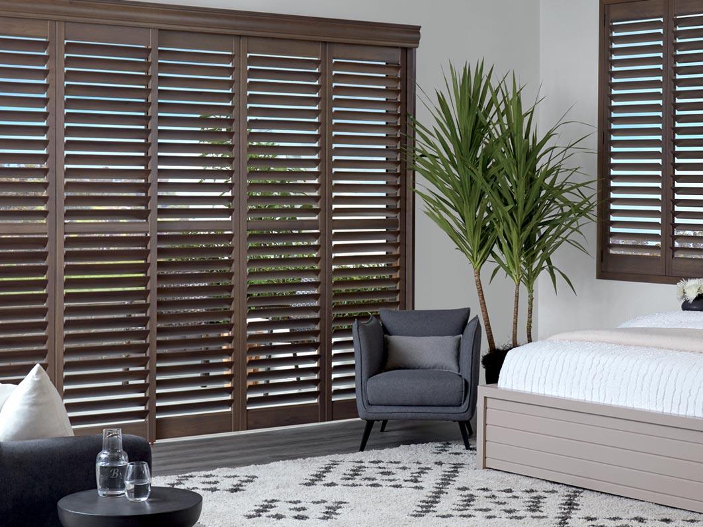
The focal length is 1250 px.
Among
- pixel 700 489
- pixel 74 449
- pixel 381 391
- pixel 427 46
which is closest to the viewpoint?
pixel 74 449

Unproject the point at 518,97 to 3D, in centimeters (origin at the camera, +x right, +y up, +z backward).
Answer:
(95, 94, -705)

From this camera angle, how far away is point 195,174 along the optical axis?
6.67 meters

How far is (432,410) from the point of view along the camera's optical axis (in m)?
6.11

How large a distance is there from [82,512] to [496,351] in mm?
4104

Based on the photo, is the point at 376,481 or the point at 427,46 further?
the point at 427,46

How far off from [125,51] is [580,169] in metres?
3.00

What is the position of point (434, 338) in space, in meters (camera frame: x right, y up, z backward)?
(0.42, -0.39, -6.41)

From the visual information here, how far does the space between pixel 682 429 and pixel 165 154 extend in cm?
307

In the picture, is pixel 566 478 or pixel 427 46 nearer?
pixel 566 478

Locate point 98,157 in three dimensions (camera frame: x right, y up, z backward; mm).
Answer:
(-1273, 534, -6374)

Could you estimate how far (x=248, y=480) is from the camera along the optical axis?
5602 mm

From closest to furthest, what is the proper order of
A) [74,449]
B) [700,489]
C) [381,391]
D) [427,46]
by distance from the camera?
1. [74,449]
2. [700,489]
3. [381,391]
4. [427,46]

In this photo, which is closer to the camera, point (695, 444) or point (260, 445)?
point (695, 444)

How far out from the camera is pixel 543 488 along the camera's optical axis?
541 centimetres

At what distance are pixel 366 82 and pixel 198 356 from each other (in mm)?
1884

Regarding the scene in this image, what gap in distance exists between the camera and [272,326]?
22.9 feet

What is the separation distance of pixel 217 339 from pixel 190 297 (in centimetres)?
29

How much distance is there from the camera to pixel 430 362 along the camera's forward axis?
20.9ft

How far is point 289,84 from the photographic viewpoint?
22.9ft

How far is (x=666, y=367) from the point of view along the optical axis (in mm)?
5087

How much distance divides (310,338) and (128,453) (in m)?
3.29

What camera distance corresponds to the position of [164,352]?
6574 mm
